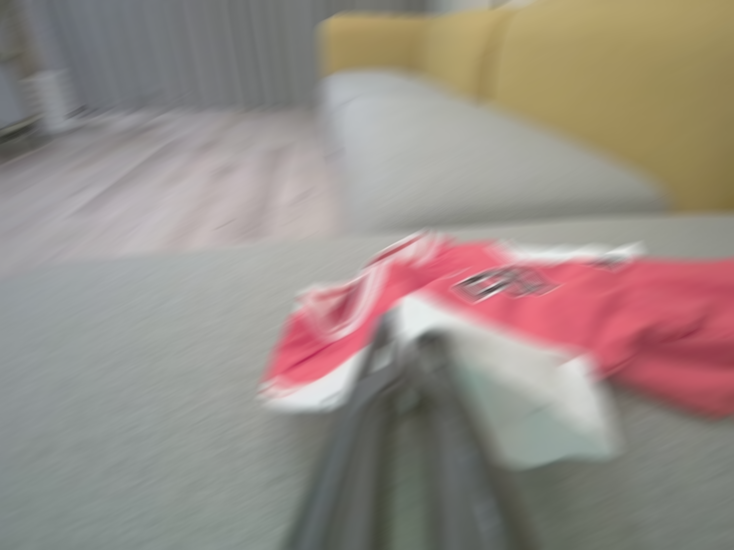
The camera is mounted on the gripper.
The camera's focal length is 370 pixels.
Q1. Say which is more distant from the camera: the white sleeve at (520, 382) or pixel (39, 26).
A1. Probably pixel (39, 26).

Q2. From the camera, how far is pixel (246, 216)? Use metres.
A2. Depth: 1.39 m.

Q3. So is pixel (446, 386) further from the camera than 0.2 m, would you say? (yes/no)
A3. no

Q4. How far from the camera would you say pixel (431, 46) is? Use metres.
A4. Somewhere near 2.16 m.

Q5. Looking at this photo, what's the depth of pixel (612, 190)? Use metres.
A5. It's 0.60 m away.

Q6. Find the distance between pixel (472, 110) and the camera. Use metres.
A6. That's 1.10 m.

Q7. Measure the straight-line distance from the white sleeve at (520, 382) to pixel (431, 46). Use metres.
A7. The distance is about 2.48 m.

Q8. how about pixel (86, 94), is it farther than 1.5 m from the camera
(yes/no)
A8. yes

